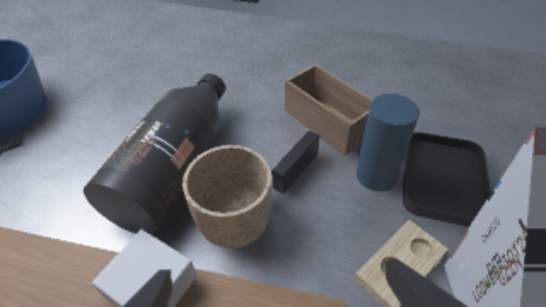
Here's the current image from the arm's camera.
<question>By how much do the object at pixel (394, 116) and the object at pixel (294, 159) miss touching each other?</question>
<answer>Roughly 4 cm.</answer>
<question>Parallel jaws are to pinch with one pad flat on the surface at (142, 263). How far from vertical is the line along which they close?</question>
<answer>Roughly 0°.</answer>
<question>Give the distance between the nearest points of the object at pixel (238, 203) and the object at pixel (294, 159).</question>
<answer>Roughly 1 cm.</answer>
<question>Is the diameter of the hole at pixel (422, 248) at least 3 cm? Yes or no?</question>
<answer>No.</answer>
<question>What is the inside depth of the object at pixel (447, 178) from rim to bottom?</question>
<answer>Roughly 1 cm.</answer>
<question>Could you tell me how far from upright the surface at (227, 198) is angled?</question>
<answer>Roughly 89°.</answer>
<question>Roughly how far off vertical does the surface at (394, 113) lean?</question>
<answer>Roughly 90°.</answer>
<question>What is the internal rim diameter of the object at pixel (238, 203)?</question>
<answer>Roughly 6 cm.</answer>
